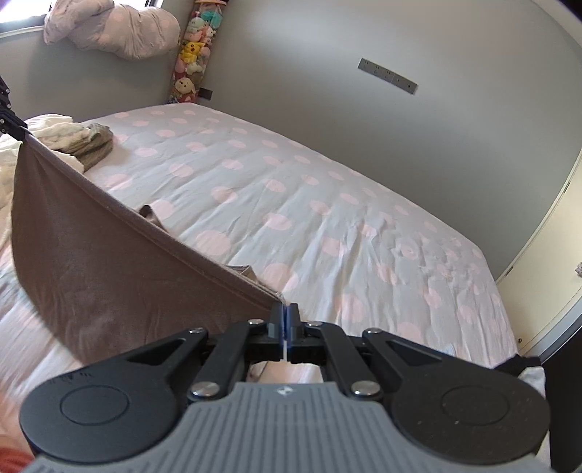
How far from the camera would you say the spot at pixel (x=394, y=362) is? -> about 2.6 inches
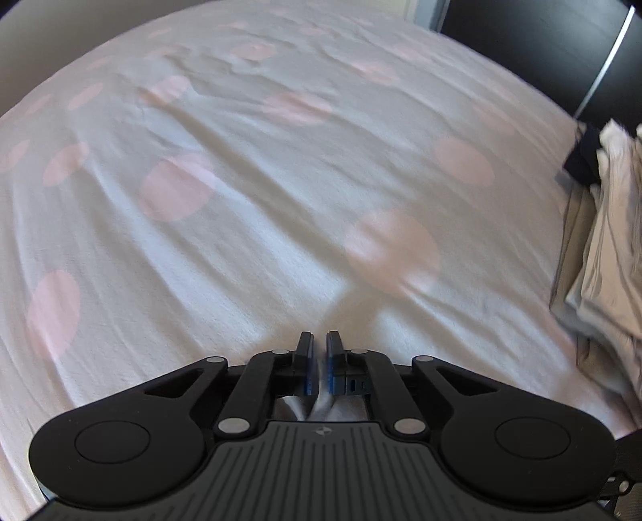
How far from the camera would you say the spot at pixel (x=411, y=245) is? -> about 8.1 inches
